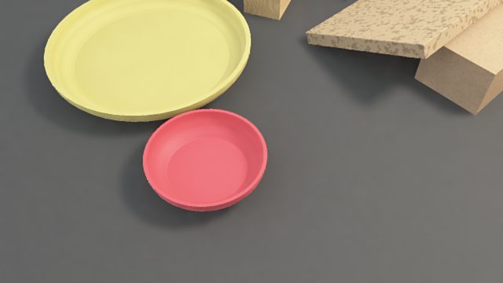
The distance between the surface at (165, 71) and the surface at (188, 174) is 10.9 cm.
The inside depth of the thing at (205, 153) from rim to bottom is 1.6 cm.
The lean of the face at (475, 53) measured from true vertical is 90 deg.
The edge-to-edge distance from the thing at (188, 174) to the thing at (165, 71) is 0.4 cm.
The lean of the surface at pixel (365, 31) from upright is 65 deg.
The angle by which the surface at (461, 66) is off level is 90 deg.
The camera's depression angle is 50 deg.
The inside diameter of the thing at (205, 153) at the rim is 7.9 cm.
